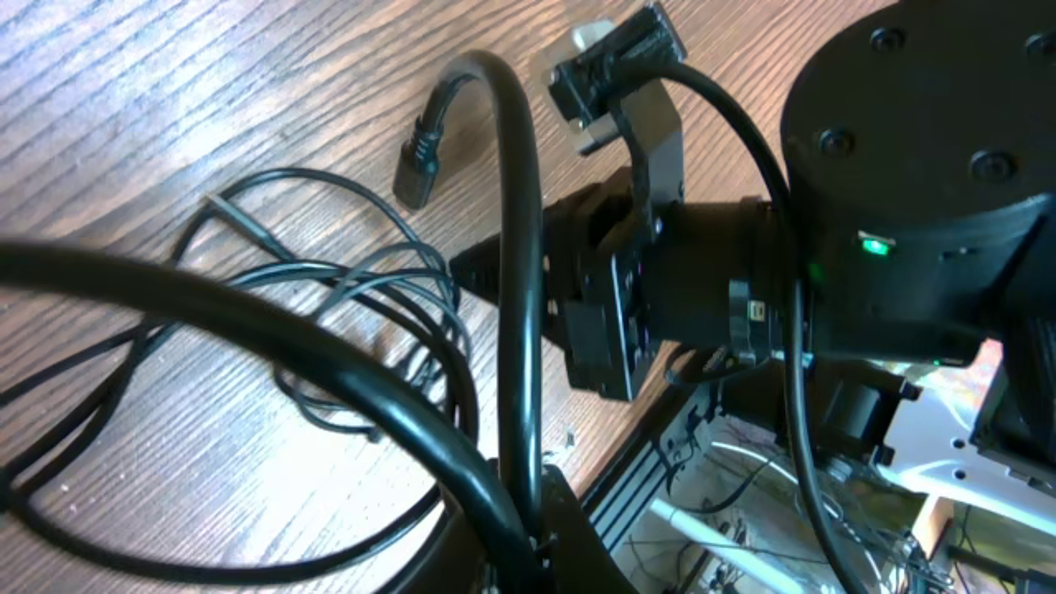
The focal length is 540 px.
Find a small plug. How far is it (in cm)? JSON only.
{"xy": [419, 164], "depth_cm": 27.2}
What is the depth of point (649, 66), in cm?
17.1
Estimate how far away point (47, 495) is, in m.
0.229
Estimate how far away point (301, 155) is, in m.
0.261
